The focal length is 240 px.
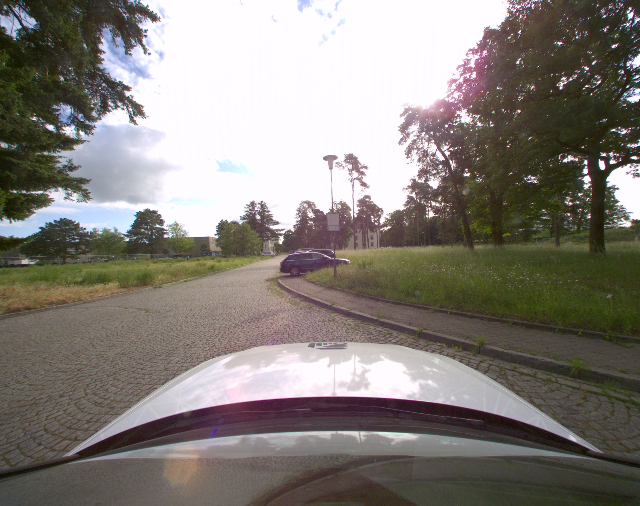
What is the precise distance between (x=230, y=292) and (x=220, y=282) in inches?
165

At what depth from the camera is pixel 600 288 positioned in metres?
5.97

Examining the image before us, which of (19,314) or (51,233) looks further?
(51,233)

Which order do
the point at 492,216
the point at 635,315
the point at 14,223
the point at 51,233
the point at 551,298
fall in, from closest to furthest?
1. the point at 635,315
2. the point at 551,298
3. the point at 14,223
4. the point at 492,216
5. the point at 51,233

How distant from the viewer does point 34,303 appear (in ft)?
26.3

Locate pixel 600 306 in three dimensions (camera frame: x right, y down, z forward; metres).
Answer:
(4.73, 0.93, 4.11)

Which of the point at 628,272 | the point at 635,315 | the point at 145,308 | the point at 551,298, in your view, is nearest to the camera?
the point at 635,315

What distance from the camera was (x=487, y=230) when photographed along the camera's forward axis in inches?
1310

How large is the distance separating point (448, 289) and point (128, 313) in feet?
27.7

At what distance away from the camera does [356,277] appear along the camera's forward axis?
8.95m

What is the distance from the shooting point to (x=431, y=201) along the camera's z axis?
3071 inches

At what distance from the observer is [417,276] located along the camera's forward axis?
7566 mm

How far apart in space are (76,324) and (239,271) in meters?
13.9

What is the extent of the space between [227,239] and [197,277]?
52330 millimetres

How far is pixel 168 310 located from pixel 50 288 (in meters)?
7.97

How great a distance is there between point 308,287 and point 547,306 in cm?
711

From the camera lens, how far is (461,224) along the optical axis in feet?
93.2

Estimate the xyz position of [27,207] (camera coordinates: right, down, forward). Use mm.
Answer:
(-10420, -1527, 8392)

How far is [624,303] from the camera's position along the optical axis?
4.01 metres

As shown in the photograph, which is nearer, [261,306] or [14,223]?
[261,306]

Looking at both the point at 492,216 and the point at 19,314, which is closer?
the point at 19,314

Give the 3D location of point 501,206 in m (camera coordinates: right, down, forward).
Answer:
(20.78, -5.23, 28.14)

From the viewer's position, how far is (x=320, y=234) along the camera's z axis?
73.1 meters
